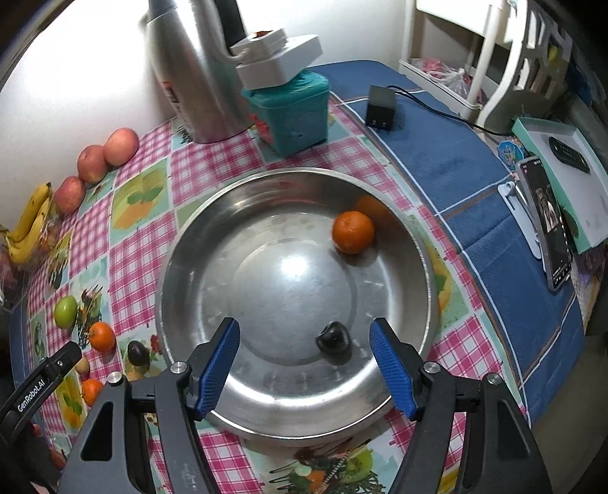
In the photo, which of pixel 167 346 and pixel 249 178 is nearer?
pixel 167 346

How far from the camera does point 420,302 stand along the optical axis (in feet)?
0.534

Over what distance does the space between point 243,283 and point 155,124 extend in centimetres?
39.3

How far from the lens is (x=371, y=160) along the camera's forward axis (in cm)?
24.7

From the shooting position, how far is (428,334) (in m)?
0.146

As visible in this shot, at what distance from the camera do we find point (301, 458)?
14.3cm

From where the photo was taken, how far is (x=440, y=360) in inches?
6.49

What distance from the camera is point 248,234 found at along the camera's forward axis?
0.738 ft

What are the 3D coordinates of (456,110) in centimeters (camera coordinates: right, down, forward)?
(30.4, -29.8, 31.3)

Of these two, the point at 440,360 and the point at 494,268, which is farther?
the point at 494,268

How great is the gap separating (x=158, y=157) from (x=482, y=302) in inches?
18.70

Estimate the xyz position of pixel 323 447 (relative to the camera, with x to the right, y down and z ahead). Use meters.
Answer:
(0.017, 0.152, 0.146)

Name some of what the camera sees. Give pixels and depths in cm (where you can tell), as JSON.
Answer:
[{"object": "charger", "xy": [381, 108], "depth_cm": 23.7}, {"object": "dark plum", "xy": [333, 337], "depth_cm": 16.5}, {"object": "steel bowl", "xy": [198, 243], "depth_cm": 20.8}, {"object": "white tray", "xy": [570, 179]}, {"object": "orange", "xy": [352, 232], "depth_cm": 18.7}, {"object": "phone", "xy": [547, 224]}]

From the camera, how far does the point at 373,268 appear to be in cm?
20.0

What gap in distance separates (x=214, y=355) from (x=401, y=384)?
0.071m

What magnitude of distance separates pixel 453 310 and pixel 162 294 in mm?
264

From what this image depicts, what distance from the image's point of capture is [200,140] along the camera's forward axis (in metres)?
0.287

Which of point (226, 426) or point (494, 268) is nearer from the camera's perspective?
point (226, 426)
